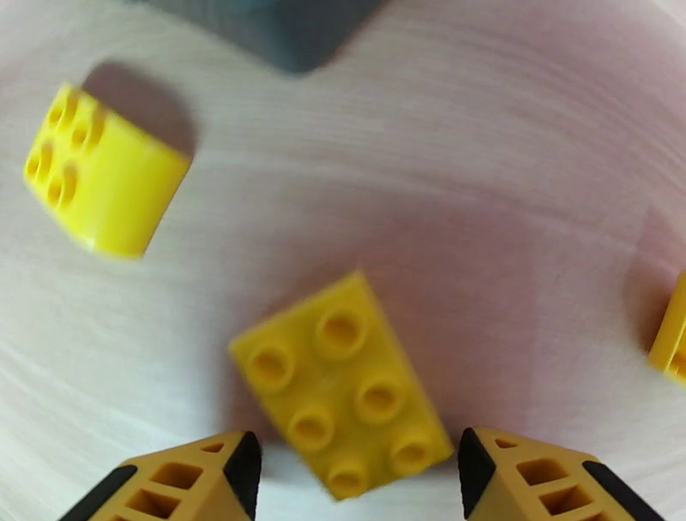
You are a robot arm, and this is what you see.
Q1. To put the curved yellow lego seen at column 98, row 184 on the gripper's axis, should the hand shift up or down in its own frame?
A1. Shift up.

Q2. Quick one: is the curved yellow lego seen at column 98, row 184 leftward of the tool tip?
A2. Yes.

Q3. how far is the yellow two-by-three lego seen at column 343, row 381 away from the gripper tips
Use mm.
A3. 32 millimetres in a straight line.

